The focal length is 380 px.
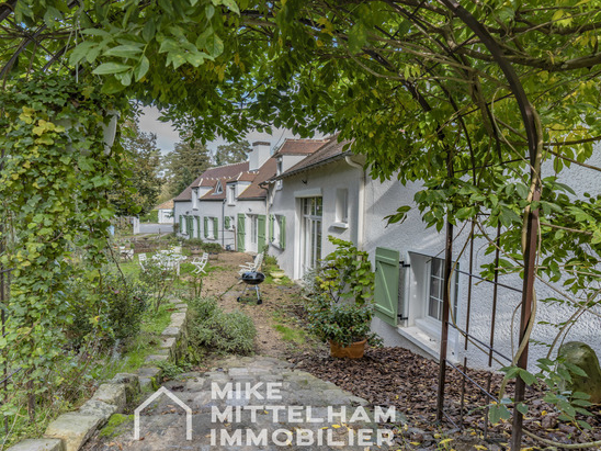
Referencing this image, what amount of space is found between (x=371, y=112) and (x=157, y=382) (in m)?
2.98

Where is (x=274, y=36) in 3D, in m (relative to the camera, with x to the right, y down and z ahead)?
(-0.15, -1.07, 2.14)

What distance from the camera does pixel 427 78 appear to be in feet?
7.20

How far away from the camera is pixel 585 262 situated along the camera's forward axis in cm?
199

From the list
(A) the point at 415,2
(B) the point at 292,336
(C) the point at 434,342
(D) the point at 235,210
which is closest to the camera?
(A) the point at 415,2

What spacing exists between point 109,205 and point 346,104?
1868mm

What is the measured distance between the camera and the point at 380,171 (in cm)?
346

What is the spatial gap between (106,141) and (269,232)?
39.1 feet

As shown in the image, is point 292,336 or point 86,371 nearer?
point 86,371

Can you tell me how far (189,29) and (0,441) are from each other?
7.48 feet

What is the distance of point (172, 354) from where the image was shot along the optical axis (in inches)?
155

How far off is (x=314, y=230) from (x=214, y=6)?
8794 millimetres

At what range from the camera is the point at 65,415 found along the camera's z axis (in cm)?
220

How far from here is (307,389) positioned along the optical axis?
12.0 ft

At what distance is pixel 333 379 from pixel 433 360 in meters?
1.31

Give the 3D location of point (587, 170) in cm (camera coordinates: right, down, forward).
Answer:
(225, -43, 322)

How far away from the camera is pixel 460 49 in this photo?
2.00 meters

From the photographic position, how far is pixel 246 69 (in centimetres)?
283

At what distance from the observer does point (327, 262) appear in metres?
7.97

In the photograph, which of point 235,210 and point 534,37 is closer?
point 534,37

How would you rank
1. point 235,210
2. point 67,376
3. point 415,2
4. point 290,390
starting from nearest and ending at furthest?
point 415,2 < point 67,376 < point 290,390 < point 235,210

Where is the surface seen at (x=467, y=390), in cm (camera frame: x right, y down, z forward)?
(152, 152, 363)

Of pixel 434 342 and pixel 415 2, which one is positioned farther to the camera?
pixel 434 342
